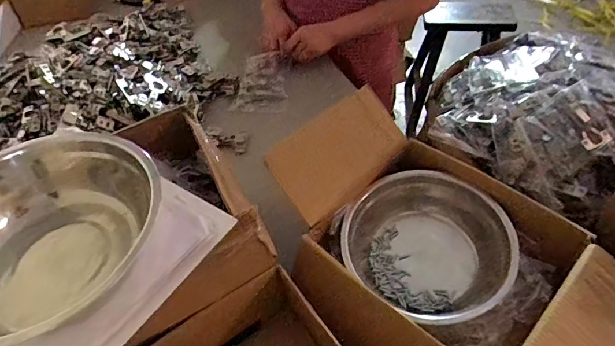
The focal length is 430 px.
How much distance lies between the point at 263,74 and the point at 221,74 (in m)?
0.11

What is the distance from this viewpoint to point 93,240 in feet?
1.53

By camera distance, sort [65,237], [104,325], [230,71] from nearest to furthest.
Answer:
[104,325], [65,237], [230,71]

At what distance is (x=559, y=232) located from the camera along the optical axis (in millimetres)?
625

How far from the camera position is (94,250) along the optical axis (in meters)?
0.46

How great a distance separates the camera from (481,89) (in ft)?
2.86

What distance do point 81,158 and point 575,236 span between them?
0.65m

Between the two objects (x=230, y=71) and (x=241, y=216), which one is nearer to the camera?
(x=241, y=216)

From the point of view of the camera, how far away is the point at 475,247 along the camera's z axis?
682 mm

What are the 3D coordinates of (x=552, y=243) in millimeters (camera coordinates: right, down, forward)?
(365, 105, 639)

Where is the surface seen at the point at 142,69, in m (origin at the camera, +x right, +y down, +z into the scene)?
(-0.391, -0.245, 1.017)

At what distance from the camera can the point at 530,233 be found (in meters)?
0.66

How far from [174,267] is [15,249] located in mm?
179

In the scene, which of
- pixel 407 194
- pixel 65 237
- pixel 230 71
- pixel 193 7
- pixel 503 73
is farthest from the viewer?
pixel 193 7

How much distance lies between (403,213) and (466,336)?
0.699 ft

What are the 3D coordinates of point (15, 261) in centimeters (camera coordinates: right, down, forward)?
(-31.4, 9.6, 46.2)

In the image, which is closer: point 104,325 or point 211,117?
point 104,325

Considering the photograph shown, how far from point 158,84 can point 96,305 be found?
2.094 feet

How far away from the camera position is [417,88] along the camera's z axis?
7.753 feet

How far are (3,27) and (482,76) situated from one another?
1.32 metres

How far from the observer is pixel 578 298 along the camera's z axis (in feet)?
1.75

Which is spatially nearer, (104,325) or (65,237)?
(104,325)

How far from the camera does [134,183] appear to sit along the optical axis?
485mm
